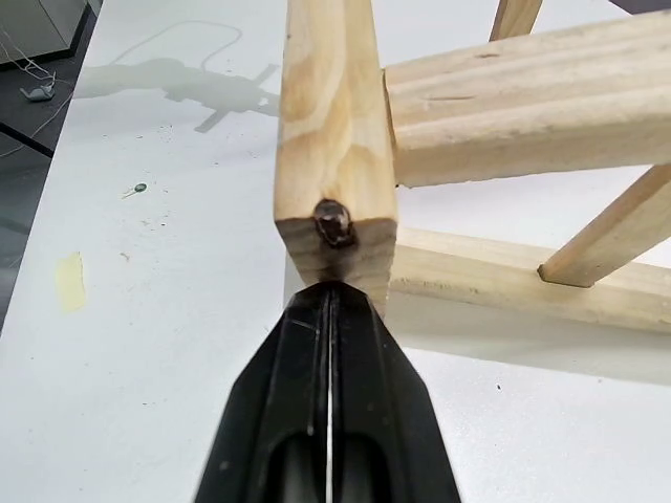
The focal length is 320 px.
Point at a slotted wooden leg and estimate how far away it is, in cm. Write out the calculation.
Position in the image: (333, 177)
Opposite edges: (277, 155), (391, 155)
Size in the image = 391 - 277 = 114 px
Actual size ≈ 2.9 cm
Depth = focal length · actual size / size in the image = 320 · 2.9 / 114 = 8.1 cm
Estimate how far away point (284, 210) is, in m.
0.075
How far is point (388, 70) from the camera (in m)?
0.097
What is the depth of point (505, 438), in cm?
16.1
